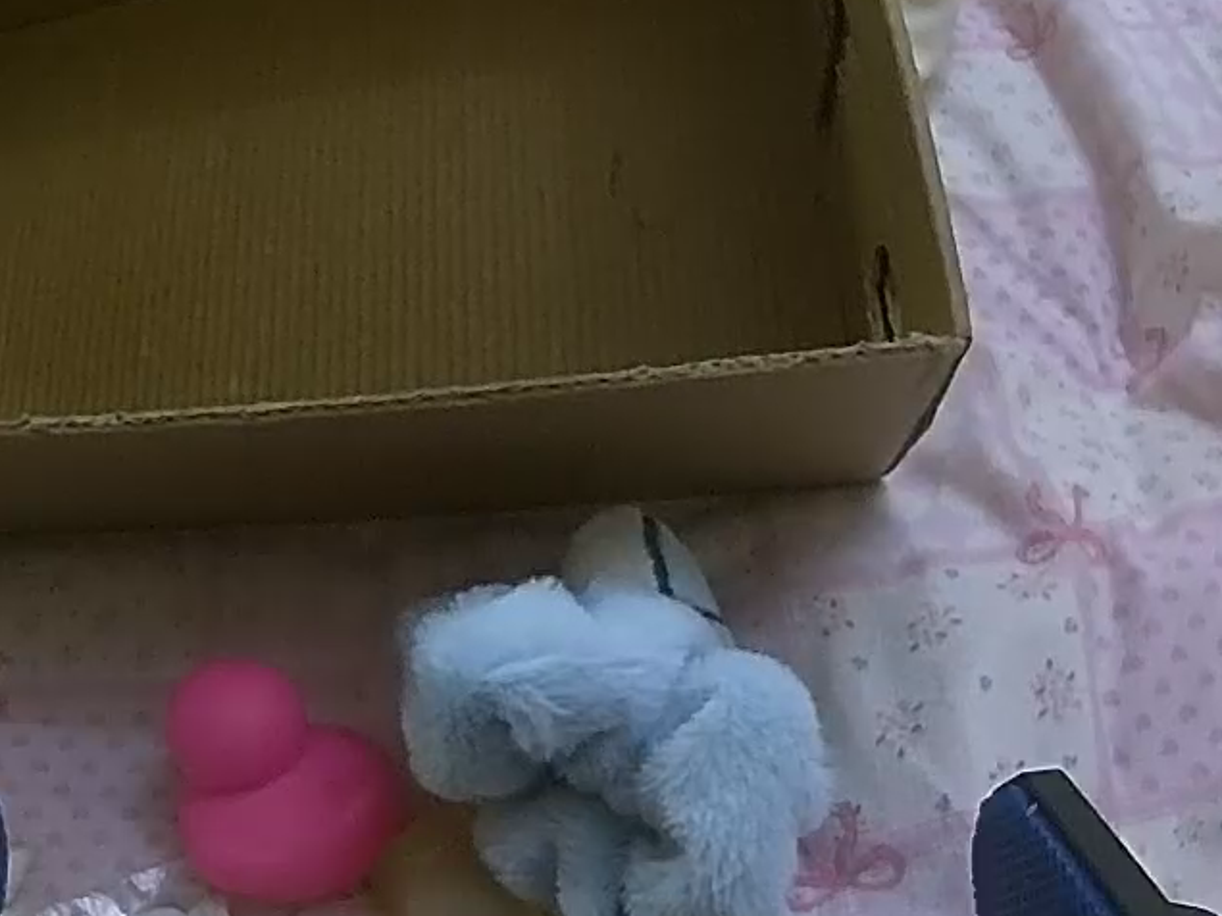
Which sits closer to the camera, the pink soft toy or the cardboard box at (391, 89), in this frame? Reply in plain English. From the camera's viewpoint, the closer of the pink soft toy and the cardboard box at (391, 89) is the pink soft toy.
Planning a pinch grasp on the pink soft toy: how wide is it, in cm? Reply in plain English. The width across the pink soft toy works out to 4.9 cm.
